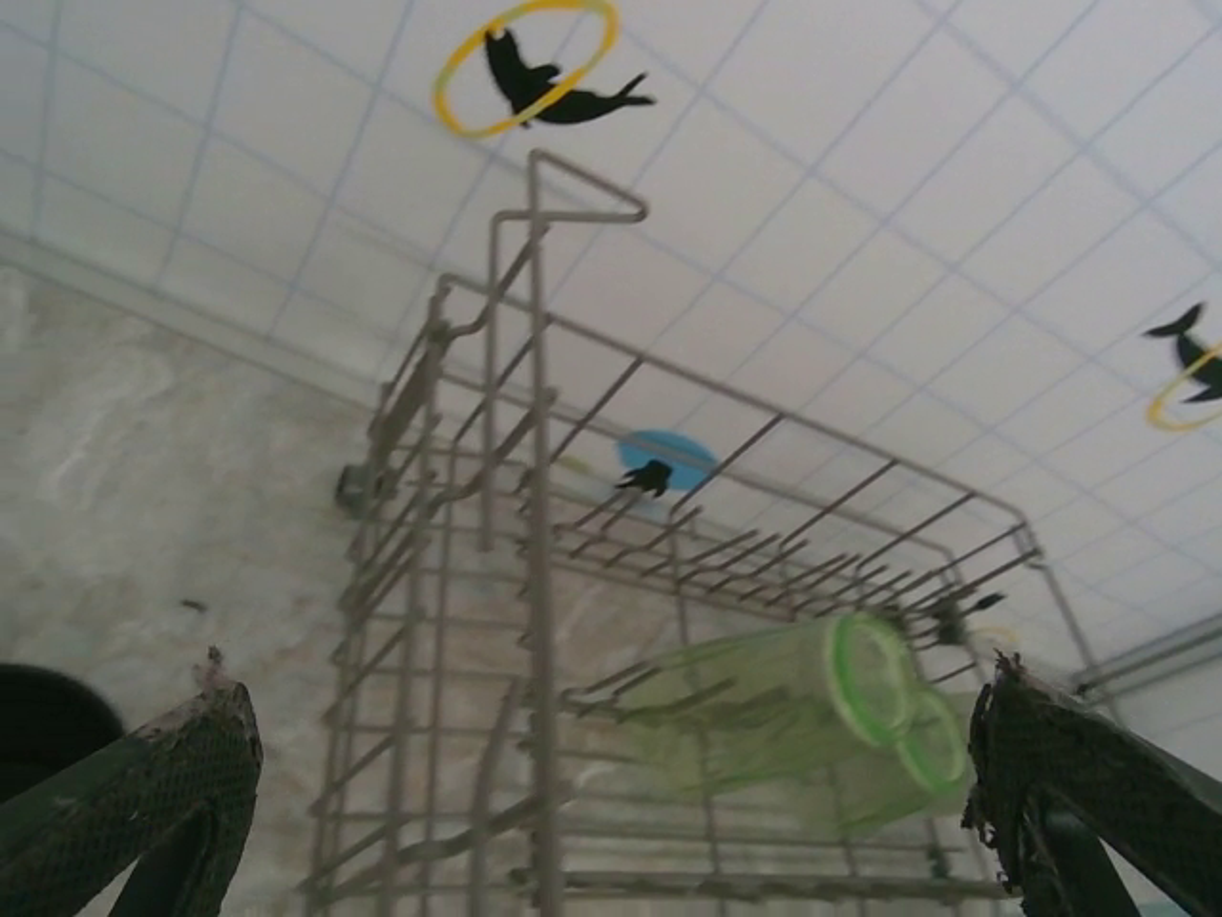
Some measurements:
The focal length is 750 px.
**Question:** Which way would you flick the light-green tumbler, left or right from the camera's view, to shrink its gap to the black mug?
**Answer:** Left

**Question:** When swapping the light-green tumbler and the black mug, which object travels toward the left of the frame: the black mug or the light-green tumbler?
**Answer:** The light-green tumbler

